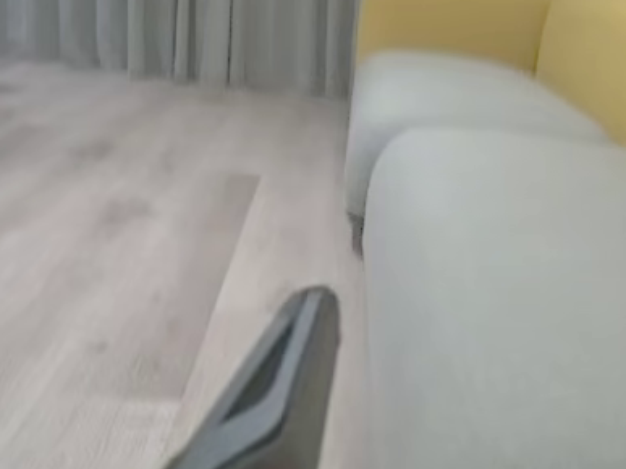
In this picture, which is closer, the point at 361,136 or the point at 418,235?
the point at 418,235

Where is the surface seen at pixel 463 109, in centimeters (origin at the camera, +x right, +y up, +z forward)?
(31.5, 26.5, 164.7)

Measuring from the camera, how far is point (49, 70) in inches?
135.06

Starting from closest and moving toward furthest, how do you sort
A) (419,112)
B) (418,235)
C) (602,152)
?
(418,235) → (602,152) → (419,112)

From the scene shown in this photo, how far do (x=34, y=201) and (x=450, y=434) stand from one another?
151.7 cm

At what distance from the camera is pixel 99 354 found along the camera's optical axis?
127.9 centimetres

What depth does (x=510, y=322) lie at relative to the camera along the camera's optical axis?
66.3 centimetres

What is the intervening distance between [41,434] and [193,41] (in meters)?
2.666

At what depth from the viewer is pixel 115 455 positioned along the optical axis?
3.426 ft

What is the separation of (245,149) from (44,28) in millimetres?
1441

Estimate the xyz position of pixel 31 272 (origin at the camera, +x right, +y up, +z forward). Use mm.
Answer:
(-493, -69, 1553)

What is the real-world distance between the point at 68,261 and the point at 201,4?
2.120 meters

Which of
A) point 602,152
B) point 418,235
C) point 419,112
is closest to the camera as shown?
point 418,235

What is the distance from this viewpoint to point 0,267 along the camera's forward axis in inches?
61.29

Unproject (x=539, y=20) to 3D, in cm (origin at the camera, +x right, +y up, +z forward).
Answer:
(74.4, 71.7, 254.6)

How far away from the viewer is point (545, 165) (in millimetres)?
1166

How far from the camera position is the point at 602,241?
0.829 m

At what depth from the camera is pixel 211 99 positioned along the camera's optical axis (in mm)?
3211

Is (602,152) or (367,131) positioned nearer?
(602,152)

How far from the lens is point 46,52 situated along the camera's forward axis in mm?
3553

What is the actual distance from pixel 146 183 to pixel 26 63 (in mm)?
1662

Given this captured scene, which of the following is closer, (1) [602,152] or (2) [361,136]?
(1) [602,152]

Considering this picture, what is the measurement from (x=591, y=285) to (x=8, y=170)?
5.699 ft
